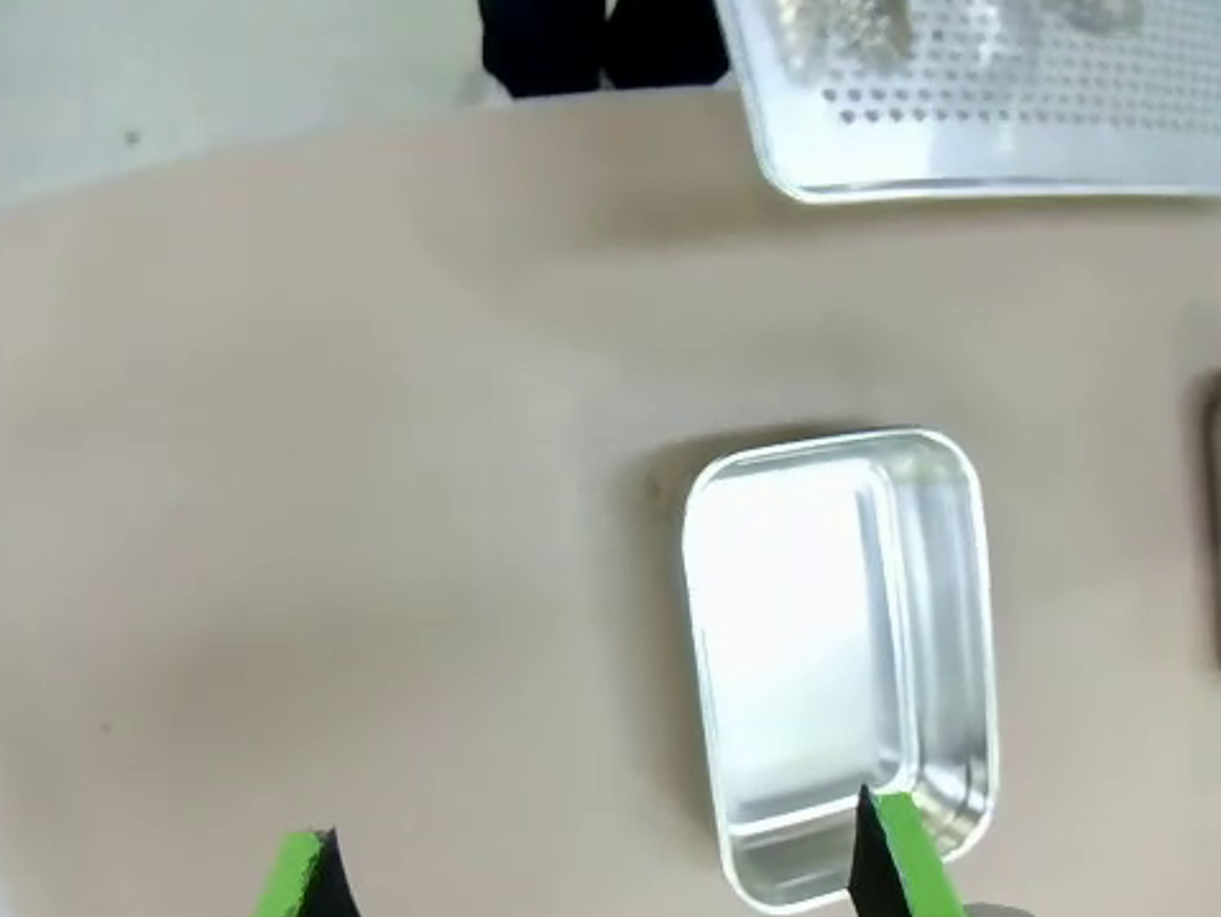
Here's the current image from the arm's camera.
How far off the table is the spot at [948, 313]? 0 millimeters.
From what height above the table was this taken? 369 millimeters.
